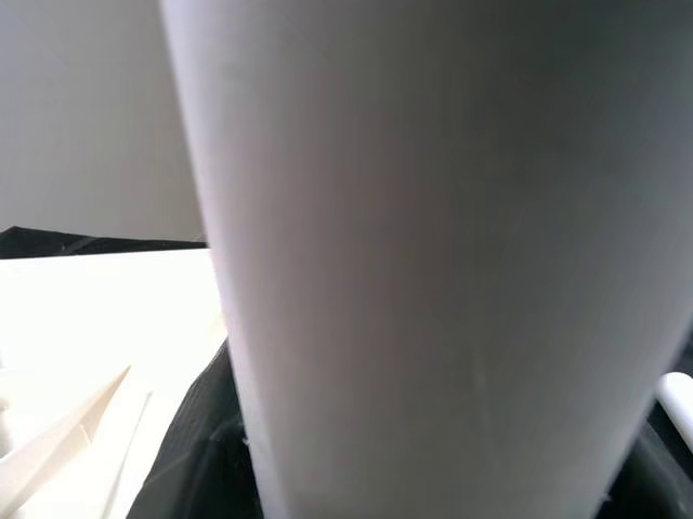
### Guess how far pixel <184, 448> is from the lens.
Roughly 2.4 in from the viewpoint.

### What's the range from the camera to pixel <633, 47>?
Approximately 1.7 in.

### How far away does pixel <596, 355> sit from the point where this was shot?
I'd estimate 2.2 in.

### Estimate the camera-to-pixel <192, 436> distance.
The depth is 2.4 in.

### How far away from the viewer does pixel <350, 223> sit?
It's roughly 2.0 in from the lens.

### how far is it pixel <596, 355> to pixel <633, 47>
Around 1.4 in, point to point.

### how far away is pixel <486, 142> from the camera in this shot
About 1.8 in from the camera.

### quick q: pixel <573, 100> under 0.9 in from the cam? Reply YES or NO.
NO.

